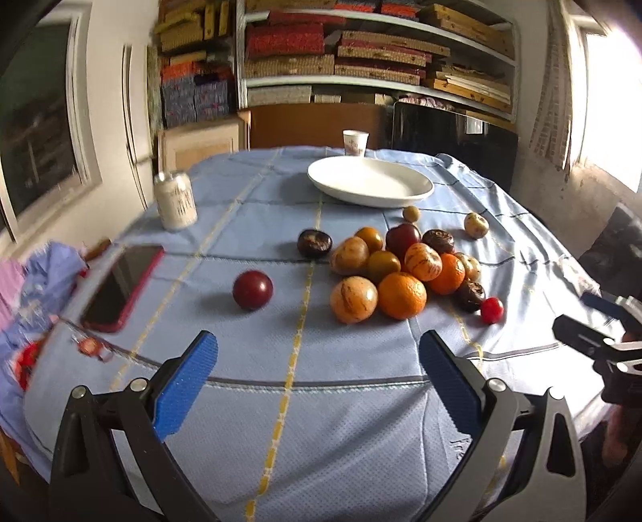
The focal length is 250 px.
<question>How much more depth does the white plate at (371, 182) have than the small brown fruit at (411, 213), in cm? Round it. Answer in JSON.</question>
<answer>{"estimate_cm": 14}</answer>
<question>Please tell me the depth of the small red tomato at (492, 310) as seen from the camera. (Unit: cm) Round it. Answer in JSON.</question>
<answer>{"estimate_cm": 20}</answer>
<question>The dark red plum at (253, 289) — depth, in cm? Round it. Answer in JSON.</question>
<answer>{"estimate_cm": 22}</answer>
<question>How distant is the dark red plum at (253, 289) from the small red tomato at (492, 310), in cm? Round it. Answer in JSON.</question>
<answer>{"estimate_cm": 24}</answer>
